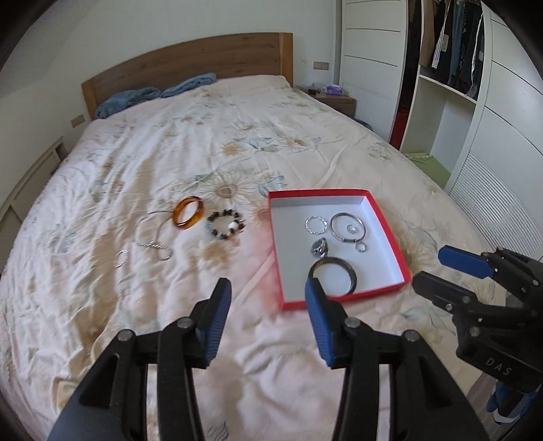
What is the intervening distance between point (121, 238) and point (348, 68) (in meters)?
2.087

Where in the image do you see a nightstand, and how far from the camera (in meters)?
(334, 98), 1.444 meters

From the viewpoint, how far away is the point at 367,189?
42.3cm

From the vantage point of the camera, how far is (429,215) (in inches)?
14.25

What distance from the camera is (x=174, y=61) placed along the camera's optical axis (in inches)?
43.73

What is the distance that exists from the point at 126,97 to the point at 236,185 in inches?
51.87

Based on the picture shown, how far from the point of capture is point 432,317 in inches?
9.22

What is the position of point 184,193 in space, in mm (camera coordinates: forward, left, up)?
(435, 190, 77)

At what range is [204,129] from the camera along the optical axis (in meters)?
0.699

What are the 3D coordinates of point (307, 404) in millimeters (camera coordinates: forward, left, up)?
(177, -46, -207)

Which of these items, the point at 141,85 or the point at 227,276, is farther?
the point at 141,85

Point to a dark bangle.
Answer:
[334, 275]

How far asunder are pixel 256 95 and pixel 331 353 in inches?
50.89

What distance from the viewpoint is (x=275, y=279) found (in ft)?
0.999

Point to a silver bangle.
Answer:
(347, 226)

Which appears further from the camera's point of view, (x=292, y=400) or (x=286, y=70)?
(x=286, y=70)

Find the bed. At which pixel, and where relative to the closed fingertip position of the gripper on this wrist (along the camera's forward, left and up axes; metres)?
[203, 142], offset (0.480, 0.211, 0.311)

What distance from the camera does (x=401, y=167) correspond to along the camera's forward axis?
1.557ft

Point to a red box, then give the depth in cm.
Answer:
(390, 233), 31.8 cm

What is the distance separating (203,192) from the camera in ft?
1.412

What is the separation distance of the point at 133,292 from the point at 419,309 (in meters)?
0.469

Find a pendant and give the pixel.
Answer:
[319,246]

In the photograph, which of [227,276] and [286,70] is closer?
[227,276]
